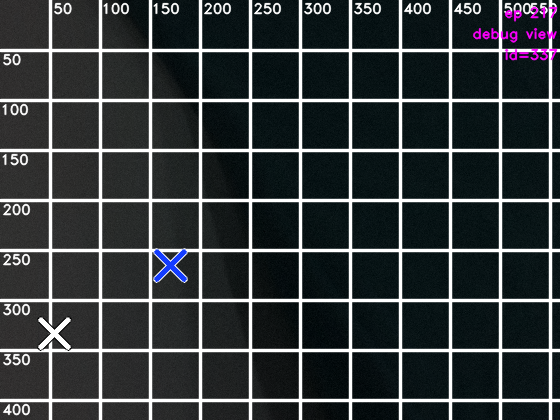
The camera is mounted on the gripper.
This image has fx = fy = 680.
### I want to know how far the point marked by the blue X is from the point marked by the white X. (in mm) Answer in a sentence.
The distance separating the point marked by the blue X and the point marked by the white X is roughly 44mm.

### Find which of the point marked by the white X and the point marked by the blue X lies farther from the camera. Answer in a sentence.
Of the point marked by the white X and the point marked by the blue X, the more distant from the viewpoint is the point marked by the blue X.

